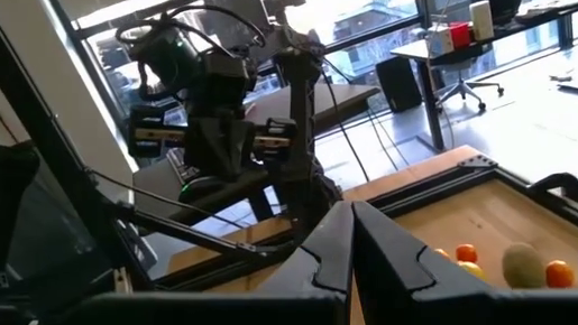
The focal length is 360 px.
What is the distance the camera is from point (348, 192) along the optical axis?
0.872 meters

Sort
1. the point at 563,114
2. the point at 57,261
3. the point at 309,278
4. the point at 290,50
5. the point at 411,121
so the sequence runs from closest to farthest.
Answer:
the point at 309,278
the point at 290,50
the point at 57,261
the point at 563,114
the point at 411,121

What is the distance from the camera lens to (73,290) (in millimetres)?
1505

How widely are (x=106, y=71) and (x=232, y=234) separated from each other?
339.2cm

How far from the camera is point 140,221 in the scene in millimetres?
661

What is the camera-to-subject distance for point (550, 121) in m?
2.567

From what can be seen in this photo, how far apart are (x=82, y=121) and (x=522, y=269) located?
12.023ft

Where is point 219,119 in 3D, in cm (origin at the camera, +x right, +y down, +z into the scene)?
(-7.4, -4.7, 40.3)

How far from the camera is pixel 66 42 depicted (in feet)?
10.930

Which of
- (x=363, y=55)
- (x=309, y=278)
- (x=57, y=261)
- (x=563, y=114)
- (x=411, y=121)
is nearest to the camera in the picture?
(x=309, y=278)

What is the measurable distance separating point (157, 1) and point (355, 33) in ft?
6.510

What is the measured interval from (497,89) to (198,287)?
3.647 metres

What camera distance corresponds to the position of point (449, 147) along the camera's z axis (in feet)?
9.028

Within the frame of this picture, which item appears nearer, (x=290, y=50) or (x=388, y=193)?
(x=290, y=50)

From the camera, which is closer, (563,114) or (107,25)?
(563,114)

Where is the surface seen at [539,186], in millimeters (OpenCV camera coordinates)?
(437, 43, 596)

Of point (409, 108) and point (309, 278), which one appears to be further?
point (409, 108)

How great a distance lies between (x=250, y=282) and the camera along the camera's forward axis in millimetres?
692

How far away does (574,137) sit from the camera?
2.272m

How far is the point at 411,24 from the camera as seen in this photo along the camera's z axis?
3600 millimetres

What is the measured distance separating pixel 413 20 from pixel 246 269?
3582 mm

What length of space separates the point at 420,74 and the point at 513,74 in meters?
1.657

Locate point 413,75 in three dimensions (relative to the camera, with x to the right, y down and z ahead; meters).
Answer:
(1.234, -0.860, 3.465)
